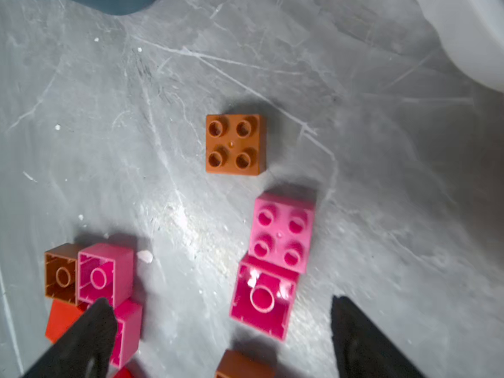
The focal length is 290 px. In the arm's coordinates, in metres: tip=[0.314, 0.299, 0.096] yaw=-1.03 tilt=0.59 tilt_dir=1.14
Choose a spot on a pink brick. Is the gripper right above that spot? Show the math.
Pink brick: pixel (281, 216)
Where the gripper would land: (261, 255)
Error right in the picture ≈ 0.010 m
Error up in the picture ≈ 0.020 m
Picture right, in the arm's axes = (cos(yaw), sin(yaw)) = (cos(-1.03), sin(-1.03)) = (0.515, -0.857)
Picture up, in the arm's axes = (-sin(yaw), cos(yaw)) = (0.857, 0.515)
Move = error right × picture right + error up × picture up = 0.010 × (0.515, -0.857) + 0.020 × (0.857, 0.515) = (0.022, 0.002) m
Goal = tip + move = (0.314, 0.299) + (0.022, 0.002) = (0.336, 0.301) m
Length of the move = √(0.022² + 0.002²) = 0.022 m
Lined up (within 0.02 m)? 0.022 ≥ 0.02, so no
